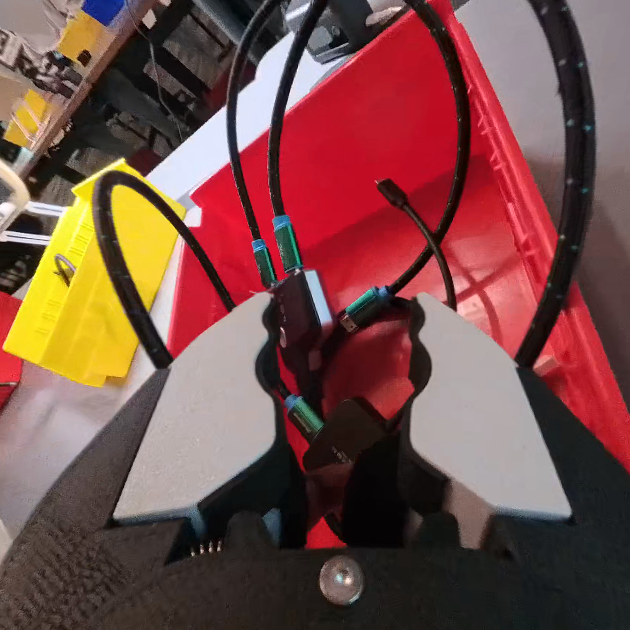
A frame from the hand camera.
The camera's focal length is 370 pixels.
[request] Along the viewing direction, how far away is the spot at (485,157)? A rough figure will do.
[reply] 25 cm.
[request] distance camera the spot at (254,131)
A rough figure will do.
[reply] 51 cm.
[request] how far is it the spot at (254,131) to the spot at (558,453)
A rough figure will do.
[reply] 53 cm.
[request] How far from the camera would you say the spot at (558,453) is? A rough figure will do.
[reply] 7 cm.
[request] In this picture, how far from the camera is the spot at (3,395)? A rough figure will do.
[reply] 84 cm.
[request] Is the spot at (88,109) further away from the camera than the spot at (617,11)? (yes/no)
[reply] Yes.
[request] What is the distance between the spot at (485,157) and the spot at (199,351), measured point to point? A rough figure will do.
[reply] 24 cm.
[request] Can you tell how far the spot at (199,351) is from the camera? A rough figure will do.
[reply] 10 cm.
